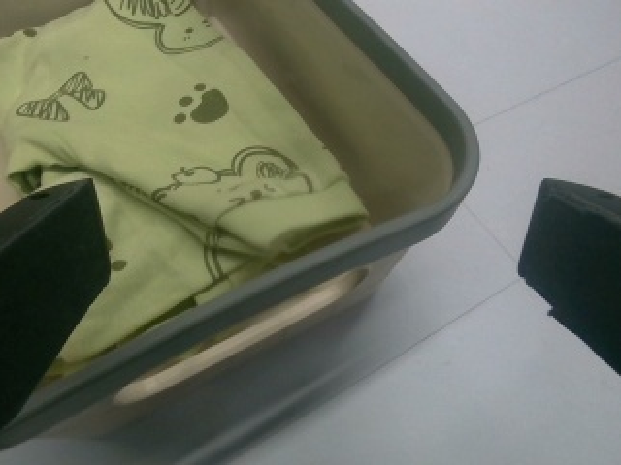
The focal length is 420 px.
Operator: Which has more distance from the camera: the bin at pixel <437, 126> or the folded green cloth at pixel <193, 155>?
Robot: The folded green cloth.
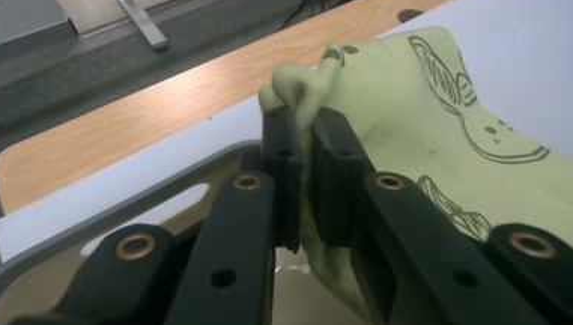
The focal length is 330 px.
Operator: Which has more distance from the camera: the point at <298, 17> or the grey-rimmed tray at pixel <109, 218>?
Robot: The point at <298, 17>.
